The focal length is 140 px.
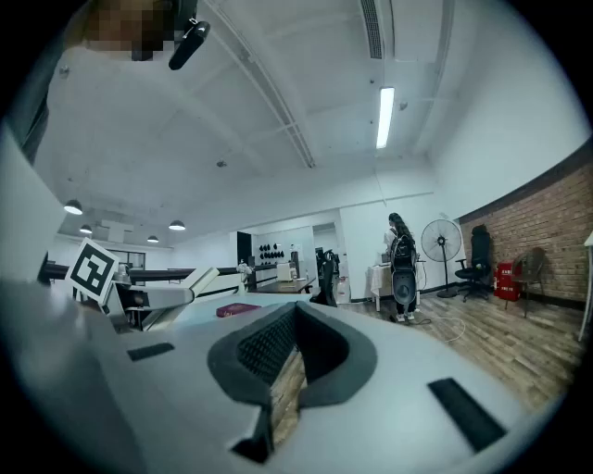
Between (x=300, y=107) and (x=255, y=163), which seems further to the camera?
(x=255, y=163)

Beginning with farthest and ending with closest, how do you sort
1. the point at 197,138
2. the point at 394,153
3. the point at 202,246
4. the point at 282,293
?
the point at 202,246, the point at 394,153, the point at 197,138, the point at 282,293

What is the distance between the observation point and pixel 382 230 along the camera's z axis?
266.7cm

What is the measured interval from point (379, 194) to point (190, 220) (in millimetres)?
6082

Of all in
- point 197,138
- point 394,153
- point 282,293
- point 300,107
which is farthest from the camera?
point 394,153

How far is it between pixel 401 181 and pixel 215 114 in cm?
391.3

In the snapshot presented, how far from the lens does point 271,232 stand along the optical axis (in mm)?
5566

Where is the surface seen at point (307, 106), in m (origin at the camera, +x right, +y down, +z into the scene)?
(0.176, -2.062, 1.786)

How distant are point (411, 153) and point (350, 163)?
1.580m

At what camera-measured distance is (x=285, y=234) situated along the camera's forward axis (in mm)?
5367

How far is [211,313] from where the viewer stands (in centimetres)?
71.4

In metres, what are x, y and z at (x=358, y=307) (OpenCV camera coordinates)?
(1.165, 1.395, 2.336)

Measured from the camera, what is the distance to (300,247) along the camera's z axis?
512.1 centimetres

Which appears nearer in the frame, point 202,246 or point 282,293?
point 282,293

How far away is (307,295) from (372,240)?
2217mm

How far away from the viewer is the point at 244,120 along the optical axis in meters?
2.002

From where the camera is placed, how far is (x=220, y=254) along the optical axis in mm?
4358

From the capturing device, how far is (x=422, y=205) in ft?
7.860

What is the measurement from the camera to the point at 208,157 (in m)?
2.644

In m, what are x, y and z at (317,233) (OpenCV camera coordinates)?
(0.831, -0.006, 5.466)

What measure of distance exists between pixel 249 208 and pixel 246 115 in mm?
2344

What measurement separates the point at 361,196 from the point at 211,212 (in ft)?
14.732
